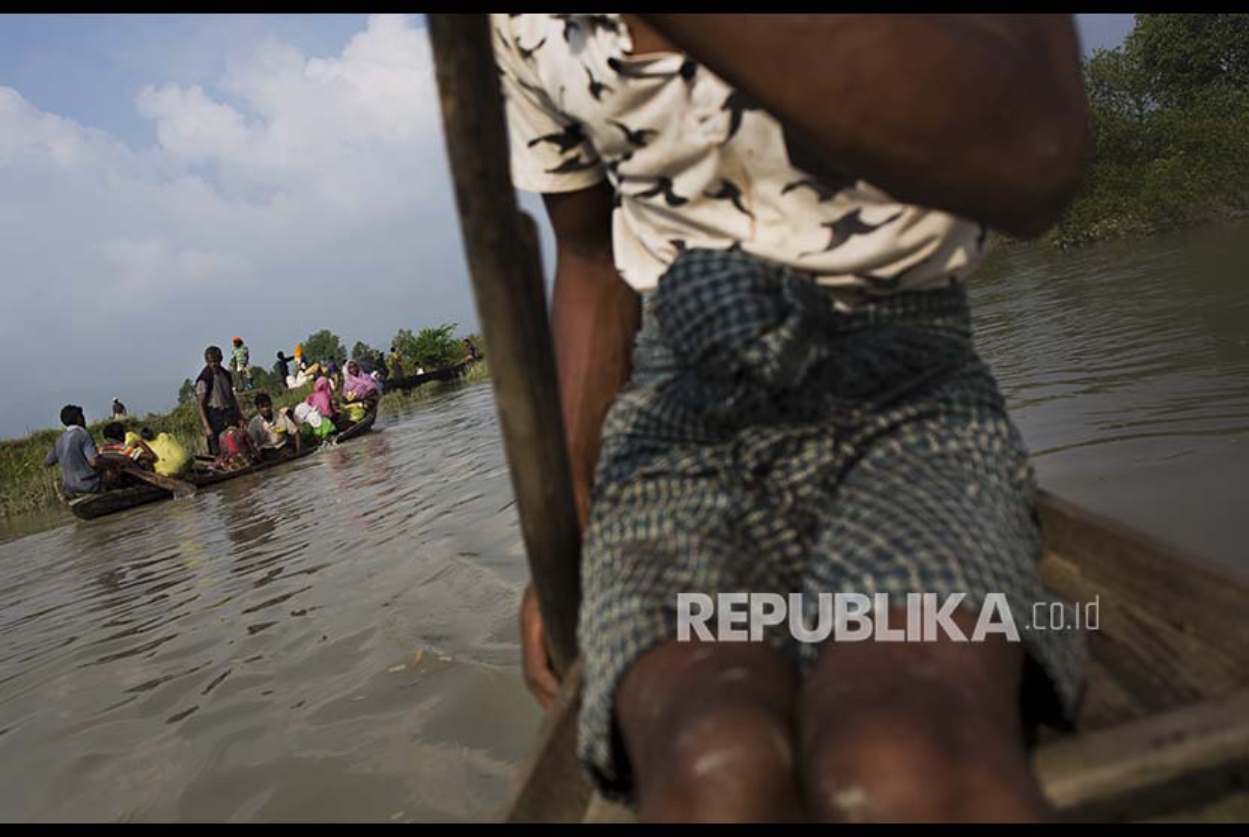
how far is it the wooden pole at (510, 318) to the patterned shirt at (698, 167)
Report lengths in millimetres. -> 251
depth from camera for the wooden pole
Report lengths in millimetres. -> 1029
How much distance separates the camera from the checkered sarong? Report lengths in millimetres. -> 1034
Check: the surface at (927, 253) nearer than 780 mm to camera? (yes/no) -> no
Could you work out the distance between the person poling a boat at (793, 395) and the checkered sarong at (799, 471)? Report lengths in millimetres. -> 77
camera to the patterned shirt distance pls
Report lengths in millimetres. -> 1071
